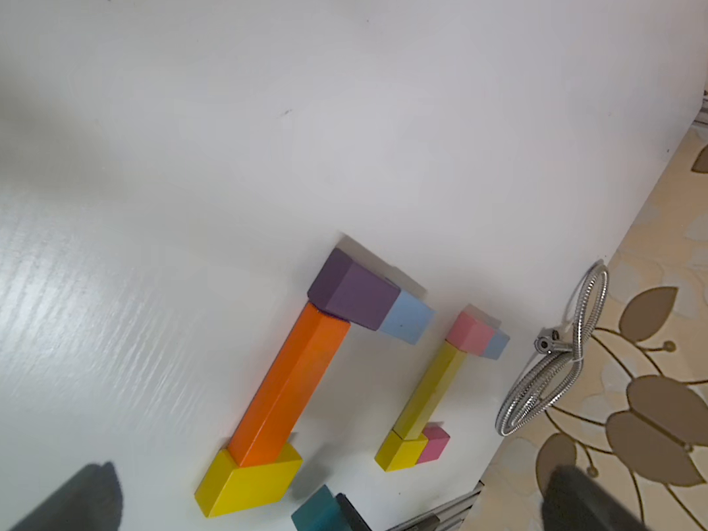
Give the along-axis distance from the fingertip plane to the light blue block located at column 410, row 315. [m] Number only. 0.177
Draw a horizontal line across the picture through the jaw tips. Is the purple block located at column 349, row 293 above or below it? above
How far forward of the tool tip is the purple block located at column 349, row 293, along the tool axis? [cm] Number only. 13.5
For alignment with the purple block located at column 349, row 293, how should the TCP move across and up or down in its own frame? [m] 0.009 to the right, 0.042 down
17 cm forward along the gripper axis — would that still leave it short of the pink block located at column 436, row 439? yes
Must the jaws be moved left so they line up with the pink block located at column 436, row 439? no
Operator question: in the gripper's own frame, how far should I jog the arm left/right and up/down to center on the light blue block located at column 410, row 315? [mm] 51 to the right, 86 down
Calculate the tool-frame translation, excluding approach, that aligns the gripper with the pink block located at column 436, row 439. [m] 0.105 to the right, 0.284 down
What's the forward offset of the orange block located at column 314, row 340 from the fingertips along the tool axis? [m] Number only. 0.124
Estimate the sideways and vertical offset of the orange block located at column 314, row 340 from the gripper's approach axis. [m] 0.010 to the left, 0.063 down
